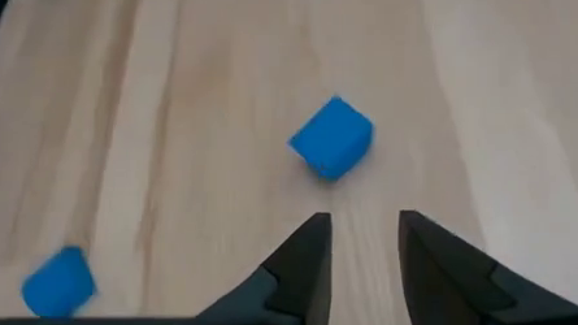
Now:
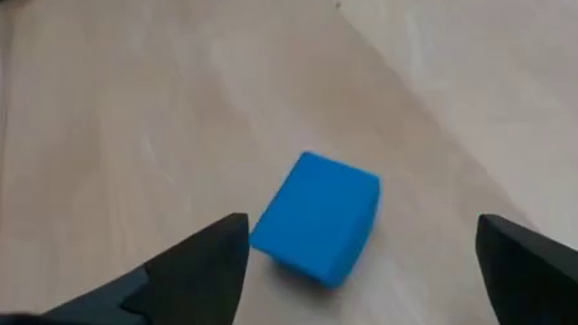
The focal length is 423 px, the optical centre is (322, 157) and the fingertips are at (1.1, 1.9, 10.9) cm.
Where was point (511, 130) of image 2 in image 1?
[485, 97]
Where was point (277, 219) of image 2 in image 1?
[309, 136]
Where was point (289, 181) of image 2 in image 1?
[319, 114]
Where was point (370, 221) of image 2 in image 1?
[365, 148]
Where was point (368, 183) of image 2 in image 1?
[365, 125]
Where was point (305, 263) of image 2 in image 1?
[320, 165]
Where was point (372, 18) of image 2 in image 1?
out of view
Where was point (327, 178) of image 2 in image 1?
[341, 116]
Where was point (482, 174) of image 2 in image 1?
[450, 125]
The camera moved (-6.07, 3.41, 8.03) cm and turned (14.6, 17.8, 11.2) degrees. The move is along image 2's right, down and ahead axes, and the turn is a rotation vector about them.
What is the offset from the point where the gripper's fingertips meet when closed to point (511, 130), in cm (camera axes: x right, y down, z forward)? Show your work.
In image 1: (485, 97)
Lens distortion: small
Without the rotation = (485, 97) rotated by (-14.6, -17.8, -11.2) degrees = (342, 190)
Shift in x = 342 - 511 = -169 px
Pixels from centre = 342 - 322 = 20 px
Depth = (focal length * move right - pixels from centre * move ahead) / shift = (423 * (-6.07) - 20 * 8.03) / (-169) = (-2567.61 - 160.6) / (-169) = -2728.21 / (-169) = 16.1 cm
Right of the camera = (x - centre x) * depth / focal length = (511 - 322) * 16.1 / 423 = 7.2 cm
Down from the camera = (y - centre y) * depth / focal length = (130 - 157) * 16.1 / 423 = -1.0 cm
From the fingertips = (right, down, depth) - fingertips = (7.2, -1.0, 16.1) - (1.1, 1.9, 10.9) = (6.1, -2.9, 5.2) cm
Between the fingers? no
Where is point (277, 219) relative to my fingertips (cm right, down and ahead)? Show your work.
In image 1: (309, 136)
Lens distortion: small
Without the rotation = (309, 136) rotated by (-14.6, -17.8, -11.2) degrees = (177, 264)
Shift in x = 177 - 277 = -100 px
Pixels from centre = 177 - 322 = -145 px
Depth = (focal length * move right - pixels from centre * move ahead) / shift = (423 * (-6.07) - (-145) * 8.03) / (-100) = (-2567.61 - (-1164.35)) / (-100) = -1403.26 / (-100) = 14.0 cm
Right of the camera = (x - centre x) * depth / focal length = (277 - 322) * 14.0 / 423 = -1.5 cm
Down from the camera = (y - centre y) * depth / focal length = (219 - 157) * 14.0 / 423 = 2.1 cm
From the fingertips = (right, down, depth) - fingertips = (-1.5, 2.1, 14.0) - (1.1, 1.9, 10.9) = (-2.6, 0.2, 3.1) cm
Between the fingers? no
